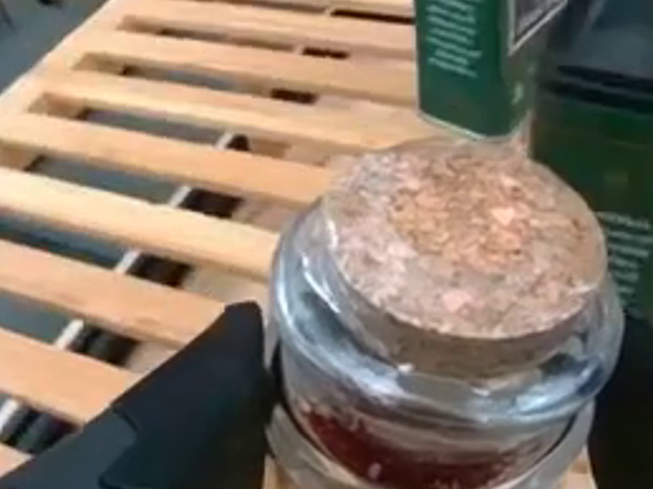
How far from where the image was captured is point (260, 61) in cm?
28.1

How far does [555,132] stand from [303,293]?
0.218ft

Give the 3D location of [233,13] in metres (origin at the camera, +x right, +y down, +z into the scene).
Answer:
(-0.036, -0.088, 0.309)

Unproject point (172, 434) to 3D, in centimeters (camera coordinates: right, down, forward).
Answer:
(-1.3, 1.6, 7.0)

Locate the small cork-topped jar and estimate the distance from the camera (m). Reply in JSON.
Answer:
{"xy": [444, 376], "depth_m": 0.084}

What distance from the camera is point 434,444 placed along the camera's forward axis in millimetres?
86

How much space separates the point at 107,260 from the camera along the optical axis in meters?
0.23

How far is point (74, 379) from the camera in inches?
7.71

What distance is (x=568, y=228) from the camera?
91mm

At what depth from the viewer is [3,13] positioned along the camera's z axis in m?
2.41

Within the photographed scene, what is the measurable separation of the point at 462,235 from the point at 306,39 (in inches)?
8.55

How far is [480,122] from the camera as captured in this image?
0.774 feet

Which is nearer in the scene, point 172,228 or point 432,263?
point 432,263

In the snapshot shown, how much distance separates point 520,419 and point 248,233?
0.488 feet

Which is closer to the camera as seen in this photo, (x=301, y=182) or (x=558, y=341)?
(x=558, y=341)

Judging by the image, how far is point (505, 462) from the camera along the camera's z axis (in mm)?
88

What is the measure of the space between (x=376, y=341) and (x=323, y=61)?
207 mm

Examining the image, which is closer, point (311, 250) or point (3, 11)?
point (311, 250)
